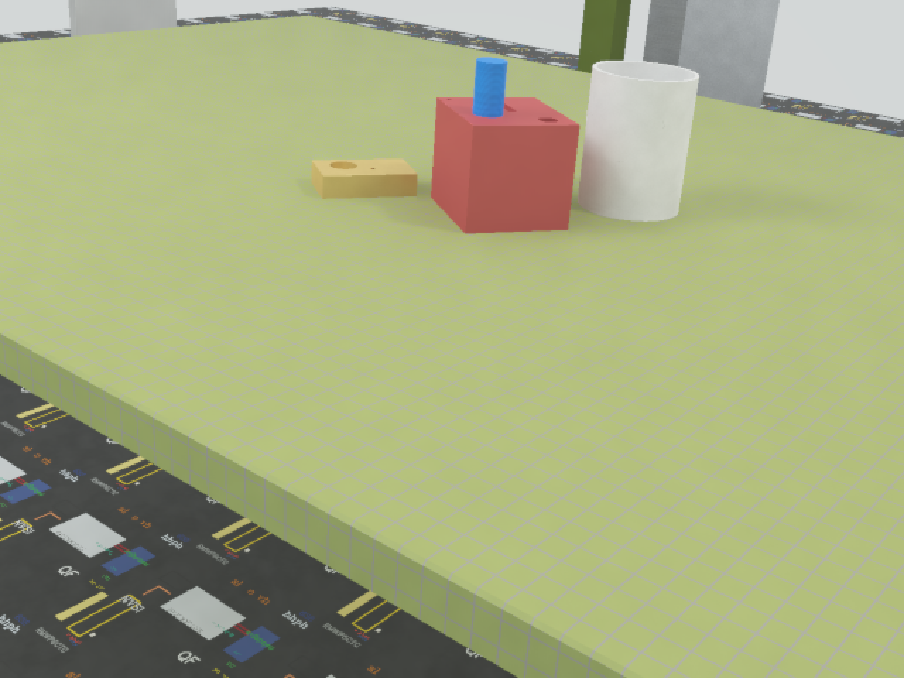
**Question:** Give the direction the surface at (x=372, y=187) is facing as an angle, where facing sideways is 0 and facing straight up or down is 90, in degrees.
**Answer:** roughly 0°

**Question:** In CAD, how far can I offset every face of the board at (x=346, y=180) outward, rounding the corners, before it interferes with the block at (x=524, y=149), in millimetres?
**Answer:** roughly 11 mm

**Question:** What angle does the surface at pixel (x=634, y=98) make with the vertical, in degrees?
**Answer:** roughly 0°

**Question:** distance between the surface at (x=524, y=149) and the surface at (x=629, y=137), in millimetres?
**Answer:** roughly 93 mm

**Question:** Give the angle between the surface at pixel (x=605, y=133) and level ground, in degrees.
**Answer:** roughly 90°

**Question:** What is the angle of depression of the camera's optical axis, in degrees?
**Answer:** roughly 24°

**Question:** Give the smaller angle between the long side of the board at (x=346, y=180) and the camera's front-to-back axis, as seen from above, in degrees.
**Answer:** roughly 71°

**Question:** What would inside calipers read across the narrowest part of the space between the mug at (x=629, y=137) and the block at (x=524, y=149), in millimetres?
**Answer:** roughly 34 mm

